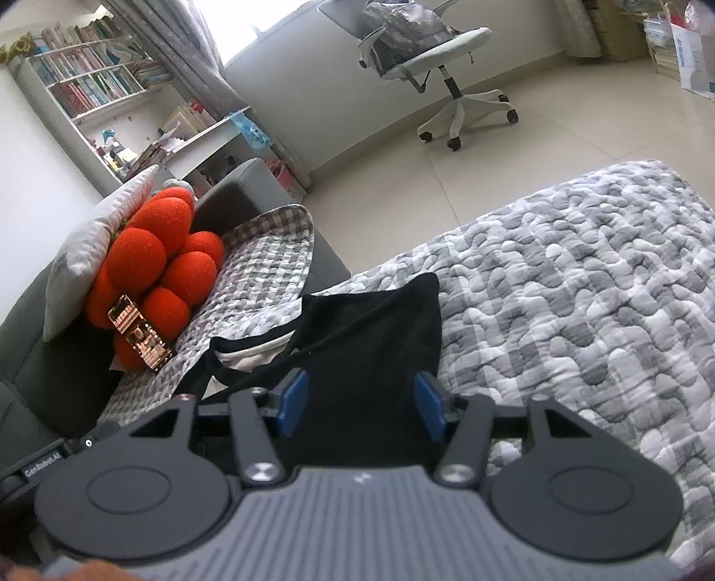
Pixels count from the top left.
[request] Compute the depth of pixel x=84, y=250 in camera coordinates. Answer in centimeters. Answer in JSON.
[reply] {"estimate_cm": 47.2}
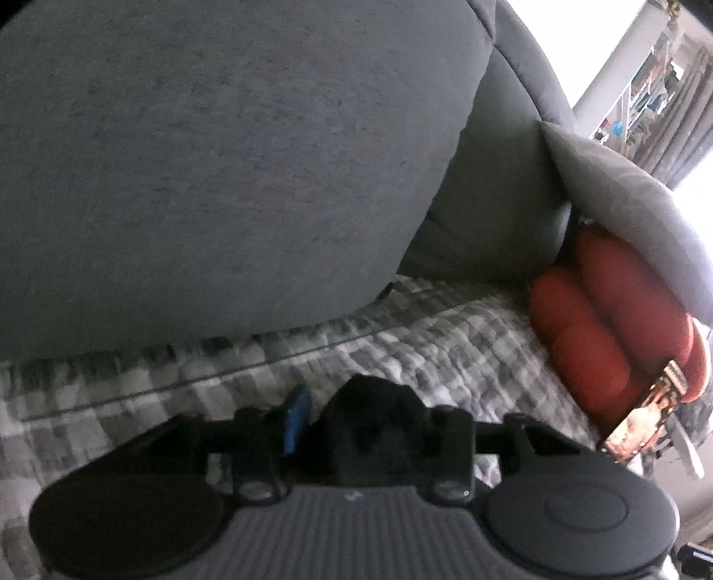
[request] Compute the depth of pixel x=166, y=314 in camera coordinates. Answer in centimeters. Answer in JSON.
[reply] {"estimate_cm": 11.6}
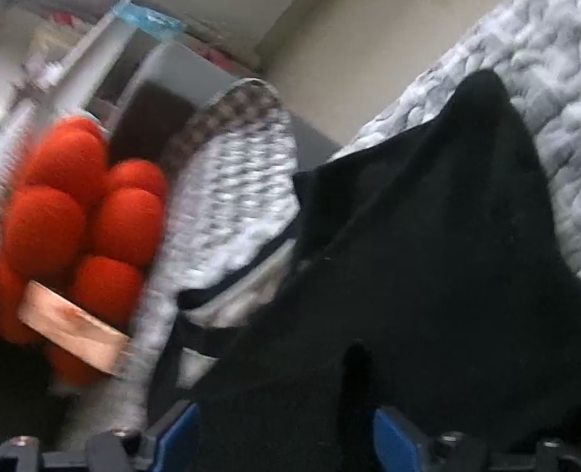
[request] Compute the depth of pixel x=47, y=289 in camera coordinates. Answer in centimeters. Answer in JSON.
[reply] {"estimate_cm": 54.4}
